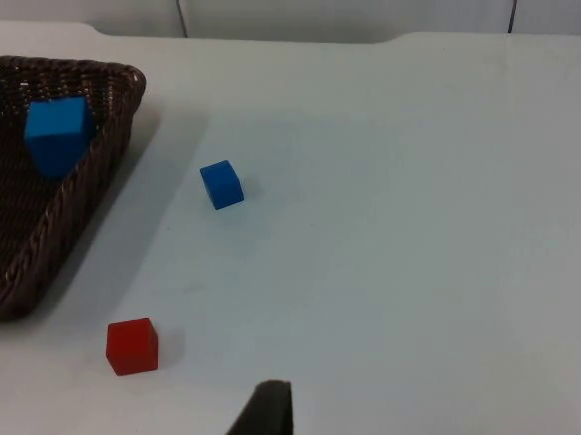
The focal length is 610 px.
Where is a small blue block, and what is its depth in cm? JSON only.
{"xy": [221, 184], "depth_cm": 53.5}
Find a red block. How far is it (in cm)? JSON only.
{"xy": [132, 346], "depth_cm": 42.5}
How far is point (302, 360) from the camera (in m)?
0.442
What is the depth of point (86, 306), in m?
0.490
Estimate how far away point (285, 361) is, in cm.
44.3
